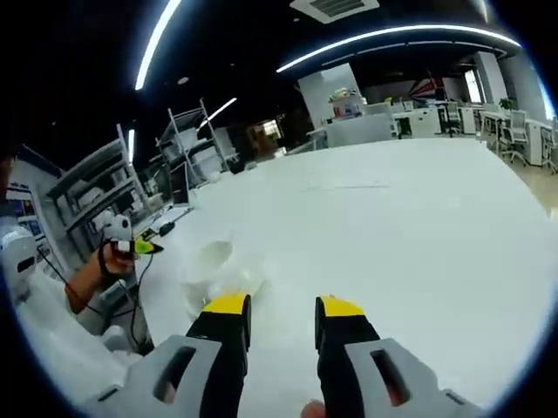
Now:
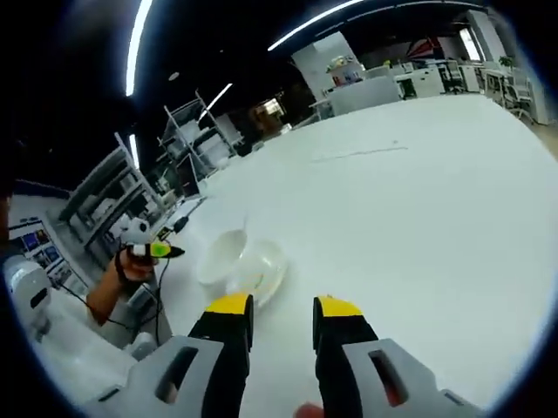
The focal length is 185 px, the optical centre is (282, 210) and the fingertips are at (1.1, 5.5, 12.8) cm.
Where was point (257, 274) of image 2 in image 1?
[234, 287]
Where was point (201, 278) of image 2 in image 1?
[186, 278]
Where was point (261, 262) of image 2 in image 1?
[239, 276]
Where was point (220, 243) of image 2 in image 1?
[205, 250]
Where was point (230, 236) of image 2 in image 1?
[216, 246]
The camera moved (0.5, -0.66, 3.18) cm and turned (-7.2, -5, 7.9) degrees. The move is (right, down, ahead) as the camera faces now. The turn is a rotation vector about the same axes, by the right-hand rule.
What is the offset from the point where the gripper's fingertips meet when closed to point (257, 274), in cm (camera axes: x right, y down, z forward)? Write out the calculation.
In image 1: (234, 287)
Lens distortion: too large to triangulate
Estimated depth ≈ 25.9 cm
Right of the camera ≈ -3.7 cm
Down from the camera ≈ 9.5 cm
Offset = (right, down, depth) − fingertips = (-3.7, 9.5, 25.9) − (1.1, 5.5, 12.8) = (-4.8, 4.0, 13.1) cm
Between the fingers? no
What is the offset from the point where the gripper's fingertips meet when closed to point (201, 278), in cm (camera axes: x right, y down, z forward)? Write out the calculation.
In image 1: (186, 278)
Lens distortion: too large to triangulate
Estimated depth ≈ 22.0 cm
Right of the camera ≈ -10.9 cm
Down from the camera ≈ 9.2 cm
Offset = (right, down, depth) − fingertips = (-10.9, 9.2, 22.0) − (1.1, 5.5, 12.8) = (-12.0, 3.7, 9.2) cm
Between the fingers? no
